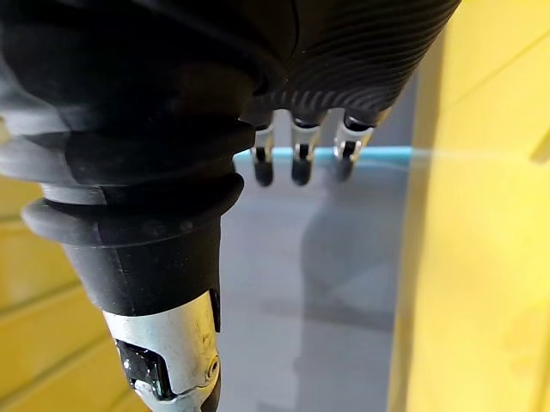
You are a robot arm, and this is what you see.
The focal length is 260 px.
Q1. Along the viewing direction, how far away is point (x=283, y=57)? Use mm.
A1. ~63 mm

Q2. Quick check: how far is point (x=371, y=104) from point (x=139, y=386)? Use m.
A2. ~0.121 m

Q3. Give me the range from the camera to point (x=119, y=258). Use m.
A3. ~0.063 m

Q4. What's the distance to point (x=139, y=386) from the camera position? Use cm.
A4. ~7.9 cm

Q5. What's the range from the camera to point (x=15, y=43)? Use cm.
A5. ~3.7 cm

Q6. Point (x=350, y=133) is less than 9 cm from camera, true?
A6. nope

